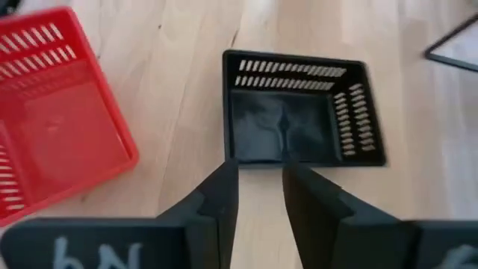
[request] Test item: indicate whether the black basket at x=299, y=120 is located left or right of the gripper. Answer in a sentence.
[reply] From the hand's current position, the black basket at x=299, y=120 is to the right.
[request] So is the red basket at x=52, y=112 left of the fingers, or right of them? Answer in a sentence.
[reply] Measured against the claw, the red basket at x=52, y=112 lies left.
[request] Would the hand remain short of the red basket at x=52, y=112 following a 0.2 m forward move along its axis? Reply YES or NO.
[reply] NO
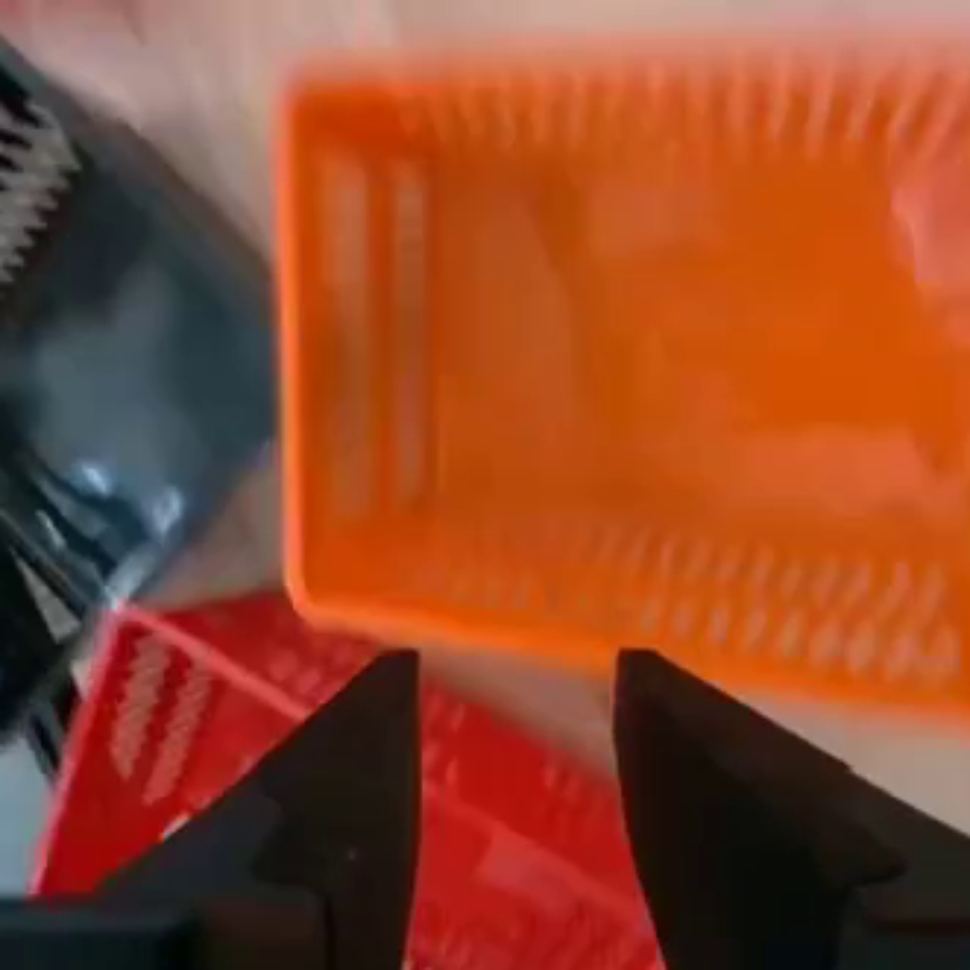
[request] Test item: indicate whether the black basket at x=21, y=443 is located left or right of the gripper. Answer in a sentence.
[reply] From the hand's current position, the black basket at x=21, y=443 is to the left.
[request] Would the hand remain short of the black basket at x=21, y=443 following a 0.081 m forward move along its axis? Reply YES or NO.
[reply] YES
